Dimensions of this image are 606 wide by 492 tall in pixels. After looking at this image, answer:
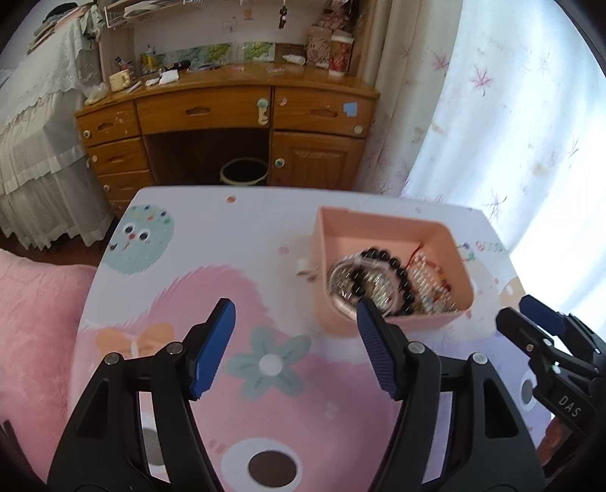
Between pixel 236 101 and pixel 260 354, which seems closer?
pixel 260 354

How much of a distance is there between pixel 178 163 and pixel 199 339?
1.17m

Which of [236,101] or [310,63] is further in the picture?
[310,63]

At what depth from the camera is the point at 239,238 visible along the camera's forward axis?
0.28m

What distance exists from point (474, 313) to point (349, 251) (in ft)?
0.65

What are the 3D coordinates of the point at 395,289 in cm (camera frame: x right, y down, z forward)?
(11.2, 5.9, 24.4)

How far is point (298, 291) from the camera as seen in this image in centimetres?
24.1

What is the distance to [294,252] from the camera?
274 millimetres

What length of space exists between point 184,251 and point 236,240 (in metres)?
0.07

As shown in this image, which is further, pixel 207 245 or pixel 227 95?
pixel 227 95

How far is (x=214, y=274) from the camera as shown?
0.800 feet

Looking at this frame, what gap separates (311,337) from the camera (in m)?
0.21

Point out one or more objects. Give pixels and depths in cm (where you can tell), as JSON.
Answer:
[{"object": "wooden desk", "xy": [227, 114], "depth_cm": 66.7}, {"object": "pink cushion", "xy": [34, 303]}, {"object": "bin", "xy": [244, 172], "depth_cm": 110.9}, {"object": "table", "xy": [235, 235], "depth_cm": 28.2}]

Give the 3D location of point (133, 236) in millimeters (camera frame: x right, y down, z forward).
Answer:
(-223, -2, 262)

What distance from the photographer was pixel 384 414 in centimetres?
16.0

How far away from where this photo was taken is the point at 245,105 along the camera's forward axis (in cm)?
65.0

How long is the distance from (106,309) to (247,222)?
214 millimetres

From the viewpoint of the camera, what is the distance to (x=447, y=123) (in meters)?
0.38
